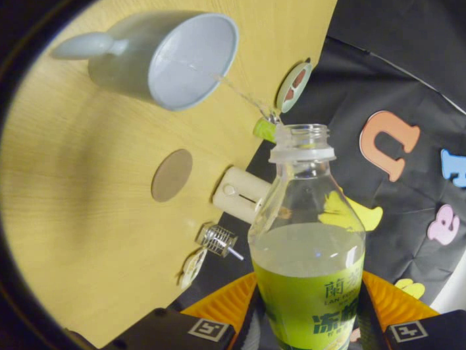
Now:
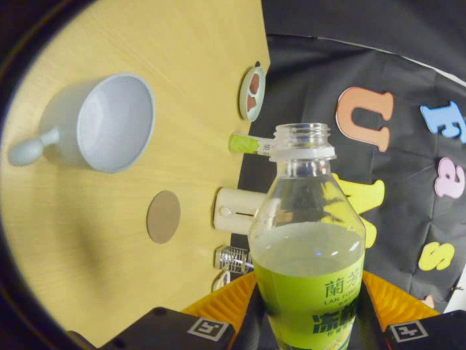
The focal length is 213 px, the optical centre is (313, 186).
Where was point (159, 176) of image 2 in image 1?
[184, 134]
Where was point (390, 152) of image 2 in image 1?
[399, 184]
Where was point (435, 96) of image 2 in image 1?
[459, 143]
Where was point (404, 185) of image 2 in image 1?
[401, 219]
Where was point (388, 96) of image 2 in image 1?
[416, 130]
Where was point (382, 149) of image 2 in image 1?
[392, 178]
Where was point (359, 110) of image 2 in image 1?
[384, 135]
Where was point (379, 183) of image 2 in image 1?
[378, 210]
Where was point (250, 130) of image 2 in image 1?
[278, 120]
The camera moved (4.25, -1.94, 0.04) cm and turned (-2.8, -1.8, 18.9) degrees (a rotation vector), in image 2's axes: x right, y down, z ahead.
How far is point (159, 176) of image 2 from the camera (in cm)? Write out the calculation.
Same point in image 1: (184, 134)
Lens distortion: too large to triangulate
Estimated depth ≈ 32.5 cm
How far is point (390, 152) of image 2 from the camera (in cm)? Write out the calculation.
Same point in image 1: (399, 184)
Lens distortion: too large to triangulate
Estimated depth ≈ 95.9 cm
